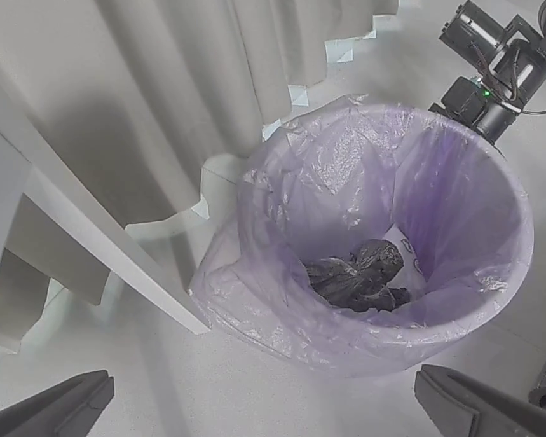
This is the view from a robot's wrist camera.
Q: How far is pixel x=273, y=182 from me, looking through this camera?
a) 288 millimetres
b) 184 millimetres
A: a
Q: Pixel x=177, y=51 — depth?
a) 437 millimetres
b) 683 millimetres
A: a
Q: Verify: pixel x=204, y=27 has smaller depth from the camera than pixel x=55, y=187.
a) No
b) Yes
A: a
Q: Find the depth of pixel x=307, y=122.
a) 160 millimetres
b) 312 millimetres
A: b
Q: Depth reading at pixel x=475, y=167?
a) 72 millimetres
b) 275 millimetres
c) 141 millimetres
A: b
